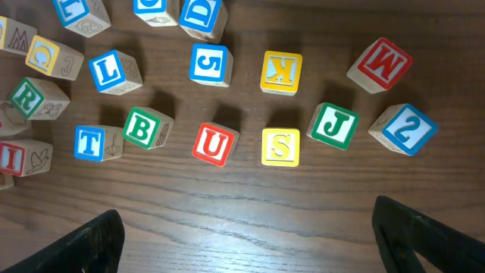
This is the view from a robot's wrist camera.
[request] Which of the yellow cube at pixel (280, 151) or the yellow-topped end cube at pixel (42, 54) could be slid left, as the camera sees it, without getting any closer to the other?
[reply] the yellow-topped end cube
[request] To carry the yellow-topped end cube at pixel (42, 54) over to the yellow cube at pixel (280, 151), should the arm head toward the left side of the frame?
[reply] no
